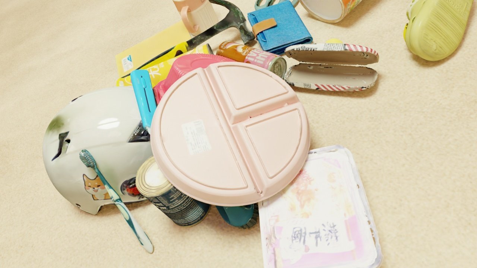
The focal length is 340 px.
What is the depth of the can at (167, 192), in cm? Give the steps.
Opposite edges: (139, 168), (200, 221)
Real span across the view ≈ 12.3 cm
Apparent span = sqrt((200 - 139)^2 + (221 - 168)^2) = 81 px
Distance from the camera = focal length * real span / apparent span = 340 * 12.3 / 81 = 51.6 cm
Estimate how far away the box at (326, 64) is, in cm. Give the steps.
Opposite edges: (285, 75), (377, 76)
Real span across the view ≈ 16.0 cm
Apparent span = sqrt((377 - 285)^2 + (76 - 75)^2) = 92 px
Distance from the camera = focal length * real span / apparent span = 340 * 16.0 / 92 = 59.1 cm
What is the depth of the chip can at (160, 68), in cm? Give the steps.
Opposite edges: (116, 85), (211, 48)
Real span across the view ≈ 21.9 cm
Apparent span = sqrt((211 - 116)^2 + (85 - 48)^2) = 102 px
Distance from the camera = focal length * real span / apparent span = 340 * 21.9 / 102 = 73.0 cm
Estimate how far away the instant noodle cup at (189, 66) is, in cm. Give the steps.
Opposite edges: (156, 103), (234, 60)
Real span across the view ≈ 15.7 cm
Apparent span = sqrt((234 - 156)^2 + (103 - 60)^2) = 89 px
Distance from the camera = focal length * real span / apparent span = 340 * 15.7 / 89 = 60.0 cm
